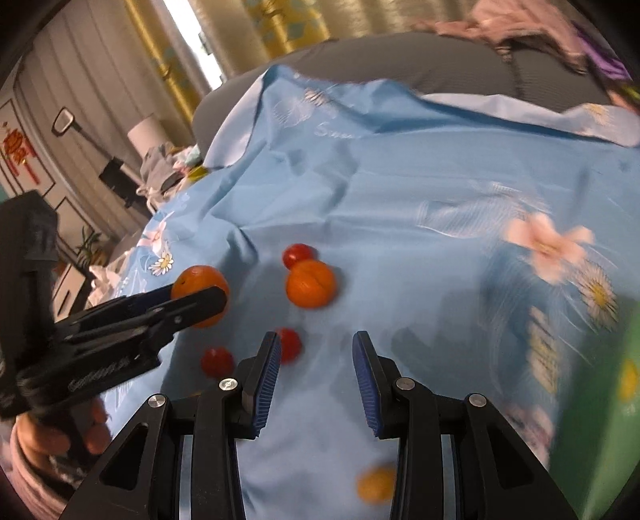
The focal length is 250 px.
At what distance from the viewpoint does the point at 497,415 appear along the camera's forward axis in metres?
0.054

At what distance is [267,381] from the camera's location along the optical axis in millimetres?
84

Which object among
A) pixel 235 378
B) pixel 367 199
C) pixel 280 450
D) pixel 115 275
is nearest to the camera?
pixel 235 378

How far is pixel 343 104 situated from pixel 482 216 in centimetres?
31.2

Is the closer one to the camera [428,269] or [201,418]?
[201,418]

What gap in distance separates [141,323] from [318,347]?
0.128 m

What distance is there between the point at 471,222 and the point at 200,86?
103.8 centimetres

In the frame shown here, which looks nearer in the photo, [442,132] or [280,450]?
[280,450]

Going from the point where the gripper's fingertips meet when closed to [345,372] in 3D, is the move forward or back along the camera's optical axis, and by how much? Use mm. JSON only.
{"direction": "forward", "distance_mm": 36}

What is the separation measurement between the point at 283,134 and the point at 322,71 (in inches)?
5.80

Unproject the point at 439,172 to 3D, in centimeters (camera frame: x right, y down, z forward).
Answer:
(14.9, -12.7, 26.0)

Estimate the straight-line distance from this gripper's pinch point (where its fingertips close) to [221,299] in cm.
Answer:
6.8

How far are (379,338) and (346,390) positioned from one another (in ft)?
0.147

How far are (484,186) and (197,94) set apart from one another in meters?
1.048

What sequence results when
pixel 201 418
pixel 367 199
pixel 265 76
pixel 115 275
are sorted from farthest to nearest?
pixel 115 275, pixel 265 76, pixel 367 199, pixel 201 418

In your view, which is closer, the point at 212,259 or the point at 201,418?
the point at 201,418

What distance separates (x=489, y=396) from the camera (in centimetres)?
11.8

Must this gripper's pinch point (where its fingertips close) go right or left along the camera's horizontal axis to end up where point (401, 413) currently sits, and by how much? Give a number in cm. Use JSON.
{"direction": "right", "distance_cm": 2.5}

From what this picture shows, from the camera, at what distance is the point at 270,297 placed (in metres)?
0.230

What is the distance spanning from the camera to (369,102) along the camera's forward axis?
0.333 m

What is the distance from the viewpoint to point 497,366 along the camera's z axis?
0.126m

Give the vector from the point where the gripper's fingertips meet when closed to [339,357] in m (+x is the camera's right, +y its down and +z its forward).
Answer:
(0.014, 0.024, 0.045)

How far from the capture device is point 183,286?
0.147 m

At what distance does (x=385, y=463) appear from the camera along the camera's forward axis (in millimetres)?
116

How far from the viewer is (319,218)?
23.0 centimetres

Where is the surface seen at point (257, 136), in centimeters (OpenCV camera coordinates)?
(-13.1, -29.2, 45.2)

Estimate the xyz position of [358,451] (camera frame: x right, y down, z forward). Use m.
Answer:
(0.026, 0.113, 0.127)
